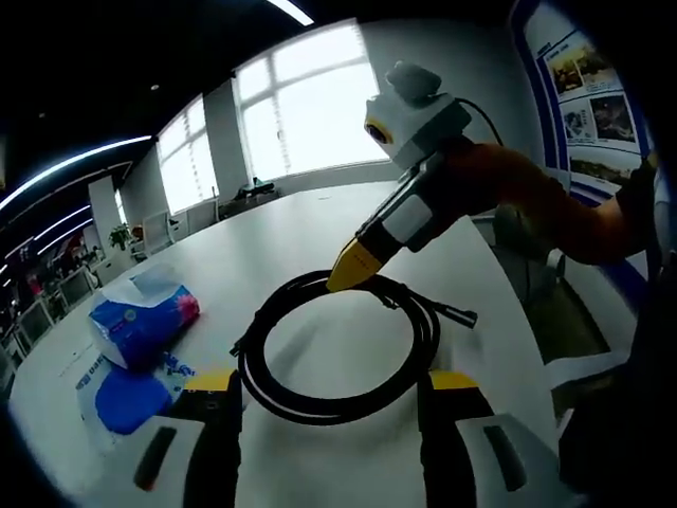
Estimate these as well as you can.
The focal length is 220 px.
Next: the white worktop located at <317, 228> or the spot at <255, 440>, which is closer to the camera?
The spot at <255, 440>.
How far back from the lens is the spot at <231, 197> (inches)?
100.5 in.
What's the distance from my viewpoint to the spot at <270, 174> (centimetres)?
233.2 cm.
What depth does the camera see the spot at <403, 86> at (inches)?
4.4 in.
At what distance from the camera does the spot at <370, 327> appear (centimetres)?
19.2 cm.
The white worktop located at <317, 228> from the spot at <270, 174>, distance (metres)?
2.166 m.
